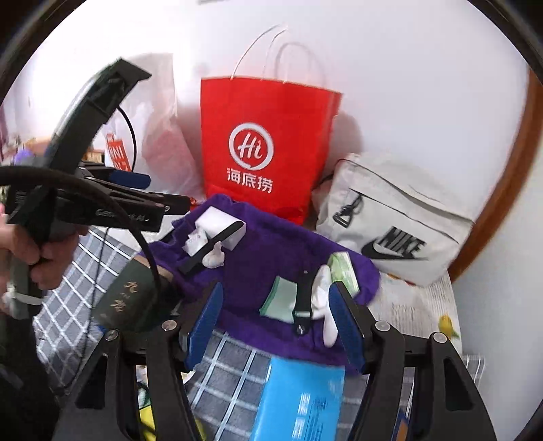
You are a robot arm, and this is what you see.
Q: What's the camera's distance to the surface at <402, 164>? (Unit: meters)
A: 0.335 m.
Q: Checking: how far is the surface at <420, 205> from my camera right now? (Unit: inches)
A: 12.0 in.
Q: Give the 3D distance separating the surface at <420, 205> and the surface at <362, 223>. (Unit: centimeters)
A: 11.9 cm.
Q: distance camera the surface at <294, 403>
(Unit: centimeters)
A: 15.2 cm.
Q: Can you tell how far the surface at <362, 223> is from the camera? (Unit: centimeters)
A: 33.4 cm.
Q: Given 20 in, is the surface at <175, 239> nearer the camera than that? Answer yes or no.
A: Yes.
